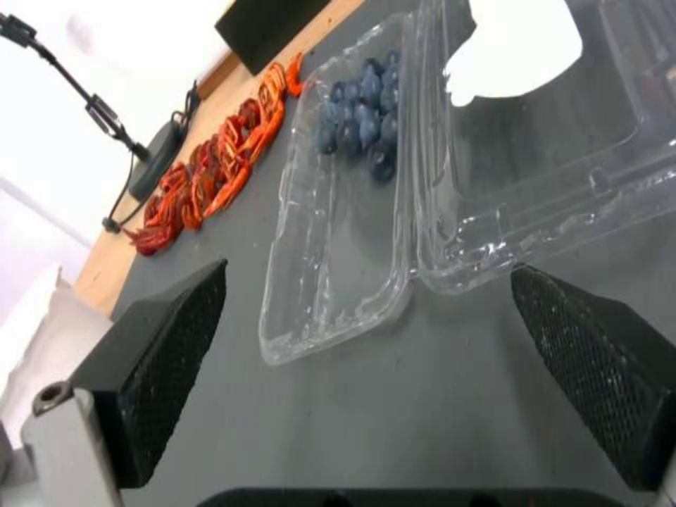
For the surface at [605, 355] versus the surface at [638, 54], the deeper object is the surface at [638, 54].
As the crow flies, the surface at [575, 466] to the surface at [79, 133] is 1.107 m.
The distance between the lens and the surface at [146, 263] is 0.476 m.
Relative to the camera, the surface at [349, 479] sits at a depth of 0.159 m.
